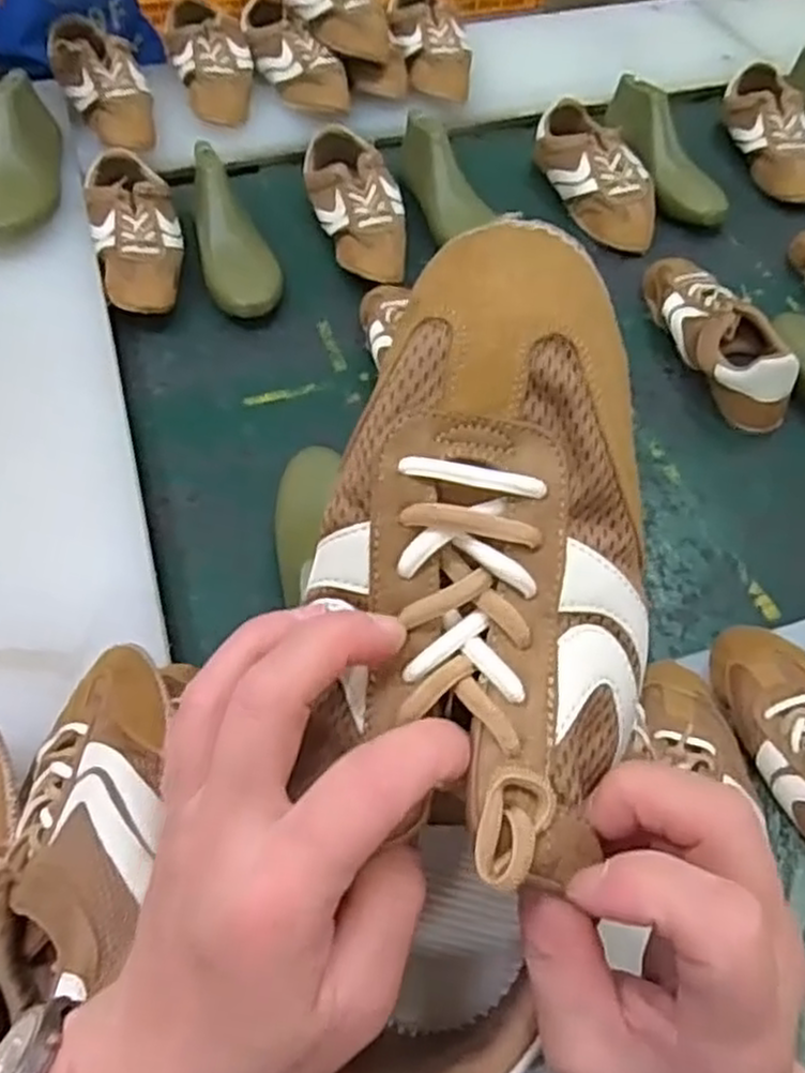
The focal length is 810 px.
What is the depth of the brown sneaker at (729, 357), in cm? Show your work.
Opposite edges: (659, 259), (779, 427)
Physical size across the view ~ 22.3 cm
Size in the image = sqrt((779 - 659)**2 + (427 - 259)**2) = 206 px
Distance = focal length * physical size / size in the image = 810 * 22.3 / 206 = 87.7 cm
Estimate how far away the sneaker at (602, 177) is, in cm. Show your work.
Opposite edges: (542, 114), (649, 248)
Physical size across the view ~ 22.1 cm
Size in the image = sqrt((649 - 542)**2 + (248 - 114)**2) = 171 px
Distance = focal length * physical size / size in the image = 810 * 22.1 / 171 = 104.7 cm
